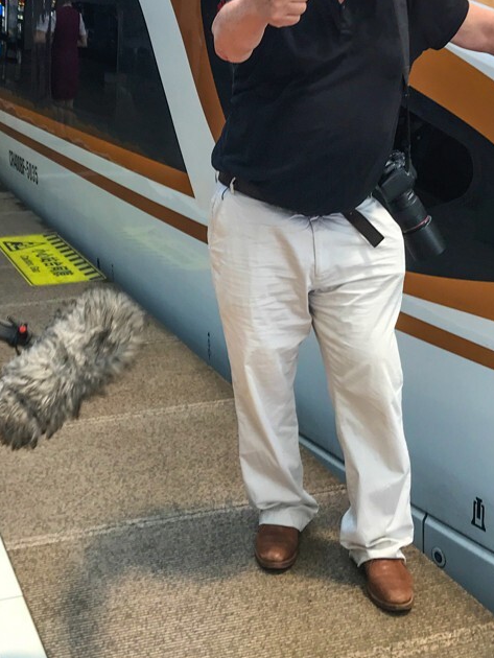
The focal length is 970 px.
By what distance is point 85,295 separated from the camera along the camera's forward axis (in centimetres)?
223

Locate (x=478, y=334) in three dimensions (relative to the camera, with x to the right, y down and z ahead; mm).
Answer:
(547, 9, 2390)

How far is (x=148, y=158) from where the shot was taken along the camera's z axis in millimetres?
3810

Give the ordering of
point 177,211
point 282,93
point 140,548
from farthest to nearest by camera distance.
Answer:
point 177,211 → point 140,548 → point 282,93

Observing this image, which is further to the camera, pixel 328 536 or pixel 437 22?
pixel 328 536

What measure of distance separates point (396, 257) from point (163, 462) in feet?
3.62

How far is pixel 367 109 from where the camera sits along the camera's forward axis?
6.81 ft

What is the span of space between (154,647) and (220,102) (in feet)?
5.78

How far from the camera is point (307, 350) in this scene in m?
3.07

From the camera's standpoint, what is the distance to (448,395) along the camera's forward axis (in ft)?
8.33

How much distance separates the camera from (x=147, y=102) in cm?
375

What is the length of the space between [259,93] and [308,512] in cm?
107

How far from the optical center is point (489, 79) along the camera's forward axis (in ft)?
7.41

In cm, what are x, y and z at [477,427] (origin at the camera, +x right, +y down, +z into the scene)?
(56, 23, 247)

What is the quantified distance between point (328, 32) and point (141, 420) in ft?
5.28

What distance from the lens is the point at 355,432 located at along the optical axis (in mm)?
2329

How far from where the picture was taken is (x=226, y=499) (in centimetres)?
282

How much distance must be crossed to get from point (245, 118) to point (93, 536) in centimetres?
120

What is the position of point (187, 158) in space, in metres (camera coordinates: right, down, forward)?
(-0.21, -0.62, 3.47)

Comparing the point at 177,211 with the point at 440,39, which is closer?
the point at 440,39

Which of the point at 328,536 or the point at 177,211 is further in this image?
the point at 177,211

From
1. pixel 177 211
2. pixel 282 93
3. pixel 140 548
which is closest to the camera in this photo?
pixel 282 93

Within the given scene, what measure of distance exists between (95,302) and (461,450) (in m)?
1.01
